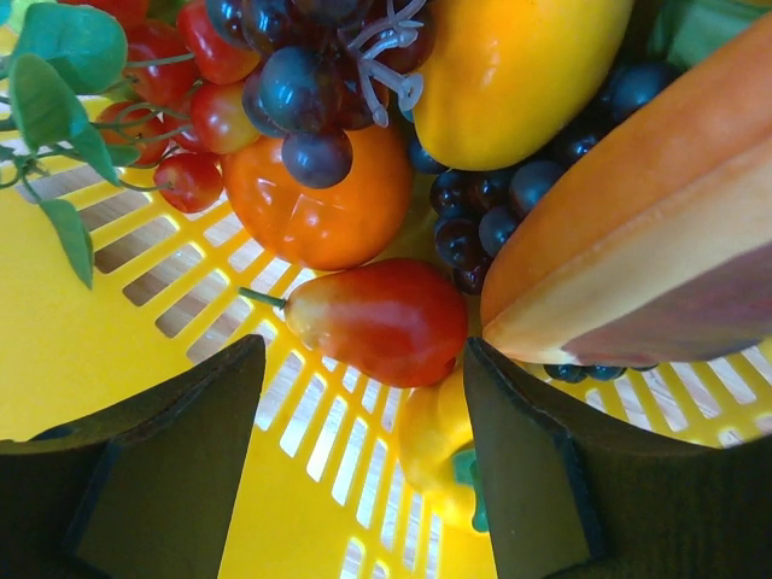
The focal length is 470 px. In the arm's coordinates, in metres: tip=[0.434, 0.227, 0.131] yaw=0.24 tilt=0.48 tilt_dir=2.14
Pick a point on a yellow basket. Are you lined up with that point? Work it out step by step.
Yellow basket: at (81, 349)
Where the gripper would land: (391, 274)
Offset right in the picture: about -0.081 m
Offset up in the picture: about 0.004 m
Picture right, in the arm's axes = (cos(yaw), sin(yaw)) = (cos(0.24), sin(0.24)) = (0.971, 0.238)
Picture up, in the arm's axes = (-sin(yaw), cos(yaw)) = (-0.238, 0.971)
Move = offset right * picture right + offset up * picture up = -0.081 * (0.971, 0.238) + 0.004 * (-0.238, 0.971) = (-0.080, -0.015) m
Goal = tip + move = (0.434, 0.227) + (-0.080, -0.015) = (0.354, 0.212) m
Length of the move = sqrt((-0.080)^2 + (-0.015)^2) = 0.081 m
Lined up (within 0.02 m)? 0.081 >= 0.02, so no
